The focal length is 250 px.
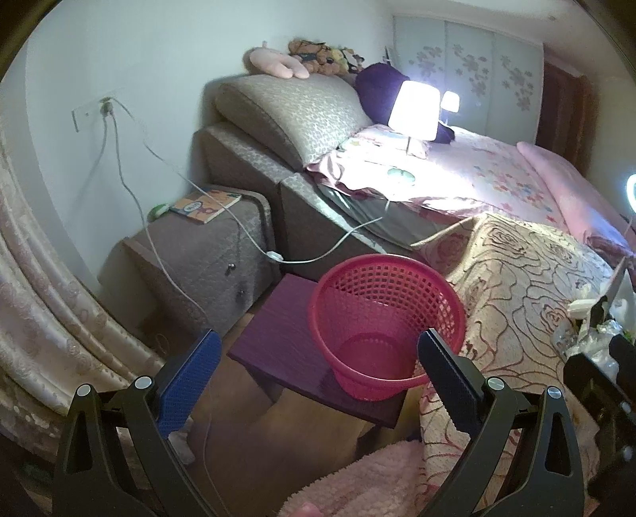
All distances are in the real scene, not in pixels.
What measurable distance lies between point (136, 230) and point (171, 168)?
0.905 ft

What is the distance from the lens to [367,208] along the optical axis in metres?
0.783

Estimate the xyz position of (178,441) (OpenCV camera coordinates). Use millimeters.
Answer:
(-434, 550, 525)

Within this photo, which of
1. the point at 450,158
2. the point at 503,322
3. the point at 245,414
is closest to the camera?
the point at 503,322

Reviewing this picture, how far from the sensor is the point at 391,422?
33.5cm

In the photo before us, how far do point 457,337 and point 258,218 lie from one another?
0.726 meters

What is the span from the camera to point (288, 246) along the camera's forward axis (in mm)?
966

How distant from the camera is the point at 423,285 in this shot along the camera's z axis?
1.152ft

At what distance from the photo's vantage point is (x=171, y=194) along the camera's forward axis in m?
0.835

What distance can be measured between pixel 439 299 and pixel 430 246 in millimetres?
153

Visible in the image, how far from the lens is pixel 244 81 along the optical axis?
745 mm

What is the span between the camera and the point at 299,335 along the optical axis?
18.81 inches

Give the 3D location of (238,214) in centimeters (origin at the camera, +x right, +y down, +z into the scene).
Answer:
(-26.3, -16.6, 77.3)

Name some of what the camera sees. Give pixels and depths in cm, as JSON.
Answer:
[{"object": "nightstand", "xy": [199, 255], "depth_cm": 65.6}, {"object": "book", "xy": [207, 205], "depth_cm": 79.7}, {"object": "low stool", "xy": [278, 346], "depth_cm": 46.0}, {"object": "basket", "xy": [388, 326], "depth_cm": 43.7}]

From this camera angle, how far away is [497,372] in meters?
0.158

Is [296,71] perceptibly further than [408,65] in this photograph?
No

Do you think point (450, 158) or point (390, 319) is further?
point (450, 158)

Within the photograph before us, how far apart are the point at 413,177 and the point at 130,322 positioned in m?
1.262
